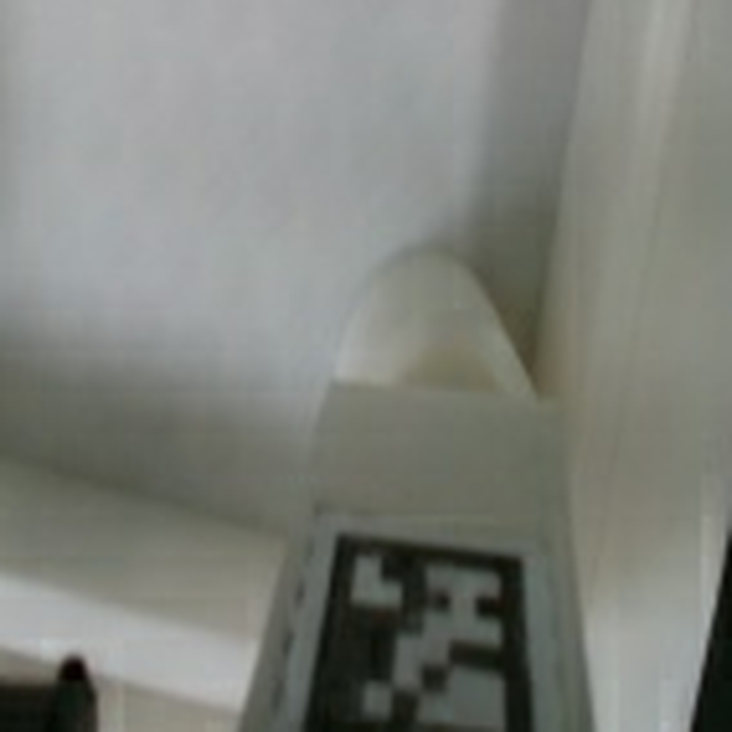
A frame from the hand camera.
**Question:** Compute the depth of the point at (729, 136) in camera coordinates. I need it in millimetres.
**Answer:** 117

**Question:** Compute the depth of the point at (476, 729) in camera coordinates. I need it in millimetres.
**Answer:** 77

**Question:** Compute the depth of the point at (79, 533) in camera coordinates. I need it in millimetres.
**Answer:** 135

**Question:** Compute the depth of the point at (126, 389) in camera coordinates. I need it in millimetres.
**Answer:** 145

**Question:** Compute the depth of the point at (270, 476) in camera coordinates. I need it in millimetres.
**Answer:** 148

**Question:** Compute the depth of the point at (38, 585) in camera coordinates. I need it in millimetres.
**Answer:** 124

